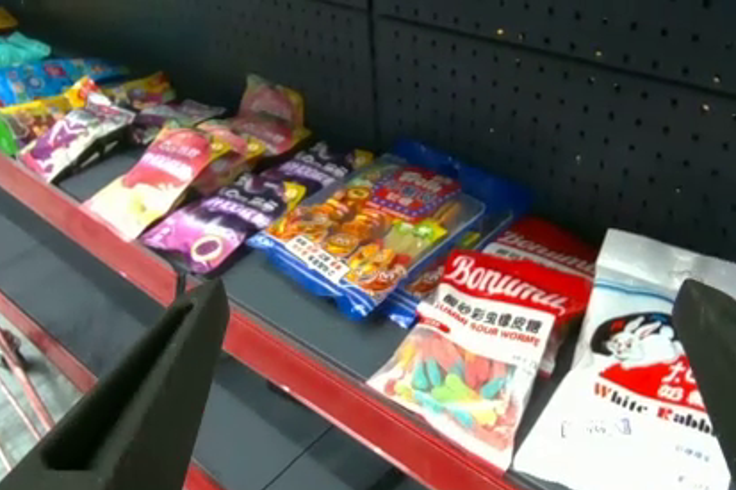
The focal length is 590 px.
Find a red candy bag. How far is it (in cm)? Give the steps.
Pixel: (458, 375)
Edges: (419, 314), (536, 370)
Size in pixels = √((536 - 419)² + (370 - 314)²) = 130 px
Real size ≈ 10.7 cm
Depth = focal length · real size / size in pixels = 590 · 10.7 / 130 = 48.6 cm
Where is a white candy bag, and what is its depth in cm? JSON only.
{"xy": [621, 442], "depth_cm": 40.2}
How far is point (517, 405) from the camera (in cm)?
42.9
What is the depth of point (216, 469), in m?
0.887
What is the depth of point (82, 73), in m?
0.931
